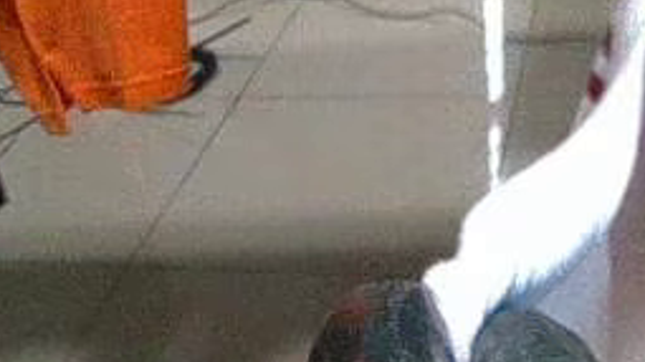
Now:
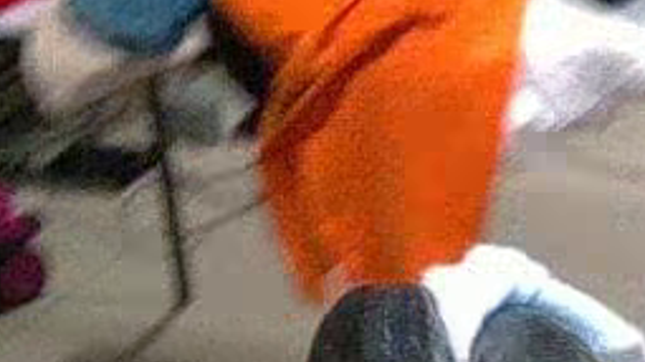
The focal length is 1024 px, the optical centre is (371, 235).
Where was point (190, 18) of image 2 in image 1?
out of view
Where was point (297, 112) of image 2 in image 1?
out of view
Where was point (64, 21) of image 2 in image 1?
out of view
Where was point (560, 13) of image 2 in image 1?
out of view
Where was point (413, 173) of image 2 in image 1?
out of view
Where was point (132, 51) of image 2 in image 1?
out of view
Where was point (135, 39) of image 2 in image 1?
out of view
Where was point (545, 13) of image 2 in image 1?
out of view
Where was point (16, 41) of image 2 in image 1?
out of view
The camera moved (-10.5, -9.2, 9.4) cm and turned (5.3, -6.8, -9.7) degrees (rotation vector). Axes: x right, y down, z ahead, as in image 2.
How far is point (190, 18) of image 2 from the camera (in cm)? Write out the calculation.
Same point in image 1: out of view, so can't triangulate
Estimated depth ≈ 75.6 cm
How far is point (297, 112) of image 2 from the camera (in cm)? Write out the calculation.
Same point in image 1: out of view, so can't triangulate
Estimated depth ≈ 72.2 cm
